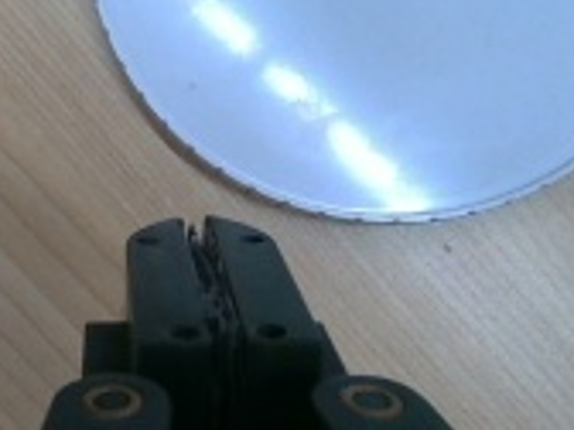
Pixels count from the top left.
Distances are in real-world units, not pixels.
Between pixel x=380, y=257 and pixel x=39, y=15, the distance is 4.9in.
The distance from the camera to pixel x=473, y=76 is 8.6in.
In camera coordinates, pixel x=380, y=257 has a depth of 8.9in.
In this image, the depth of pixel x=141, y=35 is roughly 8.1in.
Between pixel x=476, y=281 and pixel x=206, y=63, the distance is 3.9in.
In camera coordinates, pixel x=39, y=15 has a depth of 8.4in.
